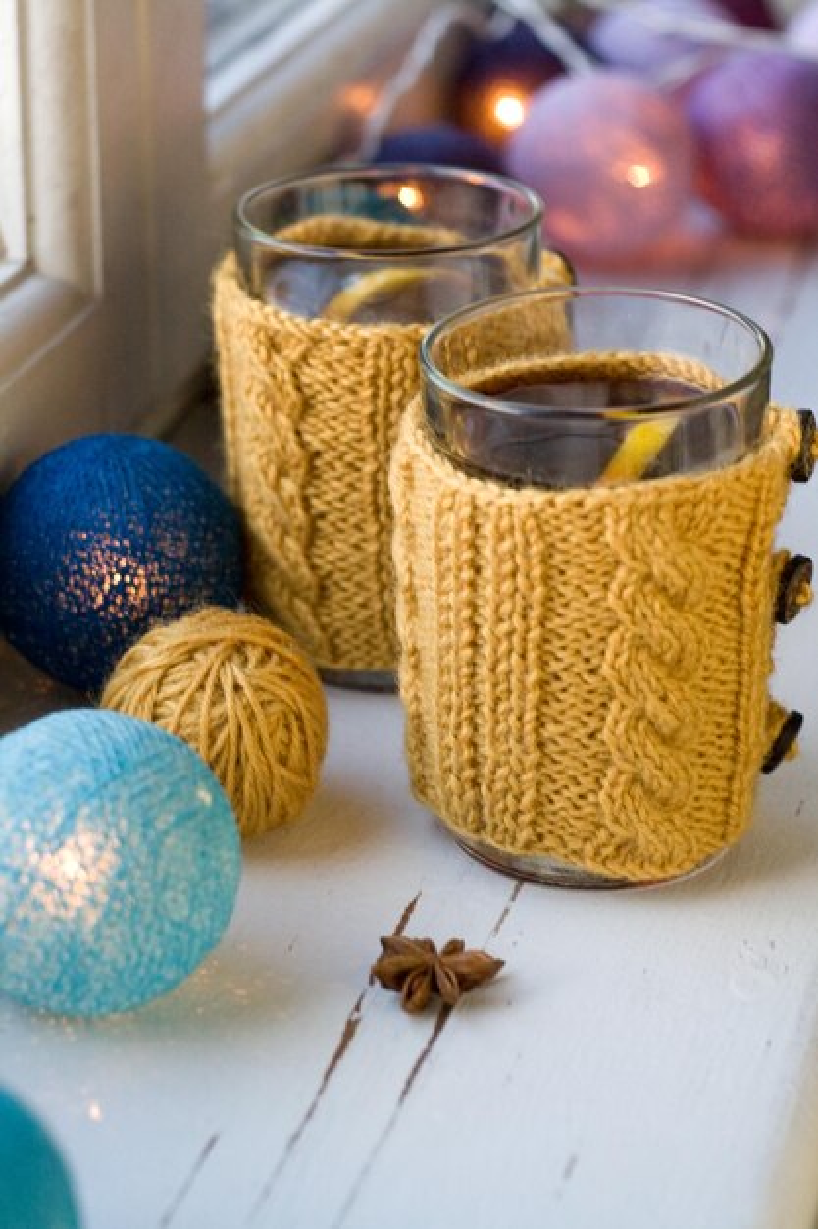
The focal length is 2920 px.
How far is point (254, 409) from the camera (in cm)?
64.9
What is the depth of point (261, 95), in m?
0.858
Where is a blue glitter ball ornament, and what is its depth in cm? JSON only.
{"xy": [438, 148], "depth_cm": 86.6}
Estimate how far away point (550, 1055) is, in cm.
56.1
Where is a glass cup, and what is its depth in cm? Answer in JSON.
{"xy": [575, 440], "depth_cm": 56.9}
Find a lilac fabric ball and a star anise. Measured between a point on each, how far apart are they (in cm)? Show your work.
Lilac fabric ball: at (605, 163), depth: about 86.7 cm
Star anise: at (430, 970), depth: about 57.3 cm
Gap in the image plane: about 21.1 cm
Depth gap = 86.7 - 57.3 = 29.4 cm
Straight-line distance = sqrt(gap in the image plane^2 + depth gap^2) = sqrt(21.1^2 + 29.4^2) = 36.2 cm
